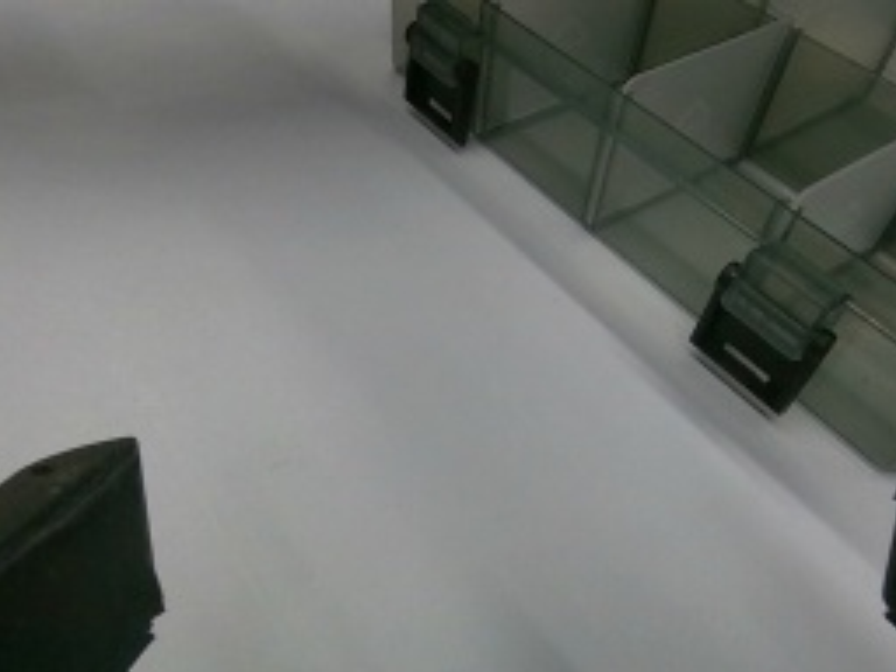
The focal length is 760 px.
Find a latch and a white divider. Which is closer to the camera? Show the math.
Latch: pixel (761, 337), depth ≈ 16.2 cm
White divider: pixel (698, 92), depth ≈ 19.1 cm
Comparison: 16.2 < 19.1
Closer to the camera: latch
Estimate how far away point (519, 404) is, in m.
0.170
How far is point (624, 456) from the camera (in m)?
0.163
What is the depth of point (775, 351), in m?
0.160
